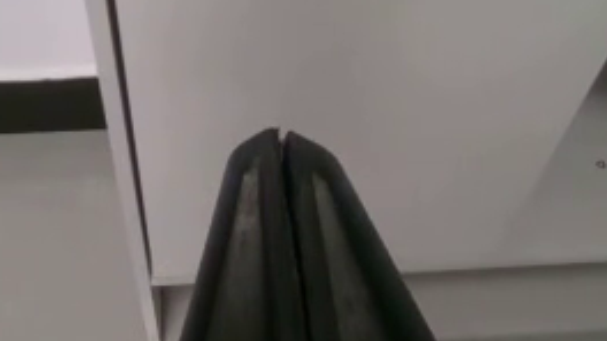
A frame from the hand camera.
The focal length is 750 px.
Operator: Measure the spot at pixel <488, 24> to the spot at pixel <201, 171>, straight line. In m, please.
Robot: I'd say 0.142 metres.
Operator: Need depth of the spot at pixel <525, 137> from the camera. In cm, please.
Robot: The spot at pixel <525, 137> sits about 36.5 centimetres away.
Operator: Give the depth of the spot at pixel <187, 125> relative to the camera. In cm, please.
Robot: Around 32.5 centimetres.
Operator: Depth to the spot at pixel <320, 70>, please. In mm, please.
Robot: Somewhere near 311 millimetres.
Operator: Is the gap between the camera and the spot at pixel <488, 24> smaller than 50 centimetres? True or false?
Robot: True.
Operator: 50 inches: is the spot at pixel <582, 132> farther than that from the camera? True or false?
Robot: False.
